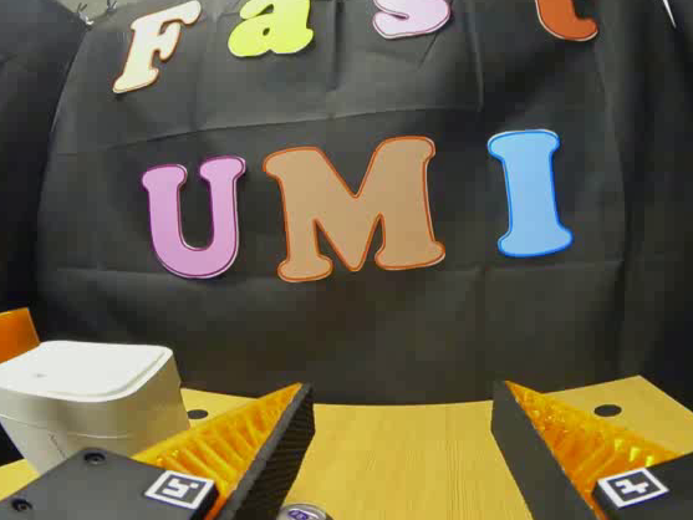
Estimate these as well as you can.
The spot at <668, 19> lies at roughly 68.8 centimeters from the camera.
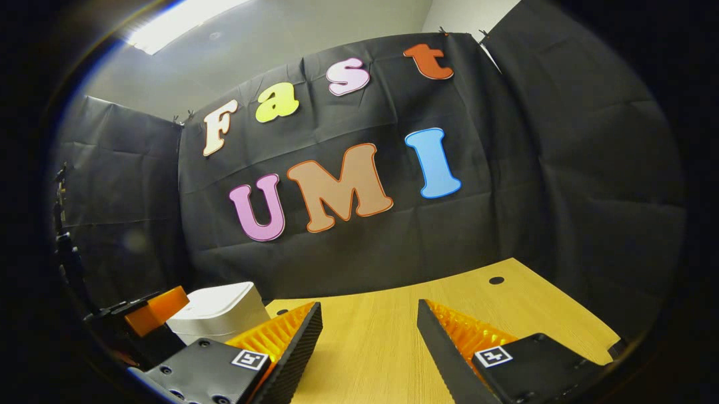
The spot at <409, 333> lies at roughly 49.3 centimeters from the camera.
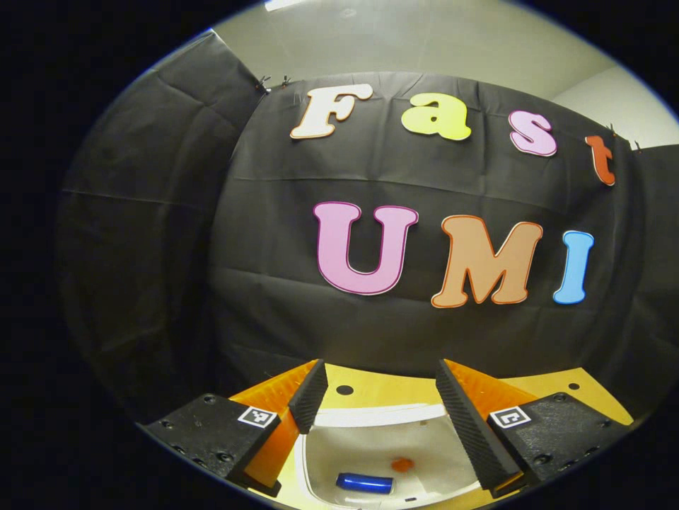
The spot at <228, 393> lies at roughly 76.4 centimeters from the camera.
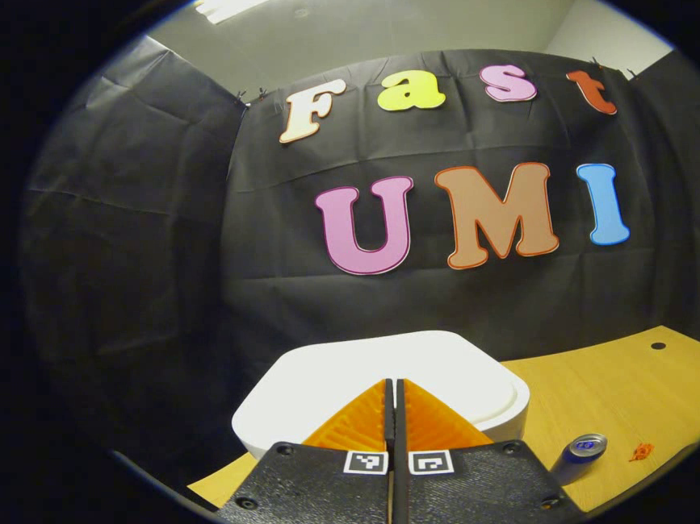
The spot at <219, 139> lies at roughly 78.2 centimeters from the camera.
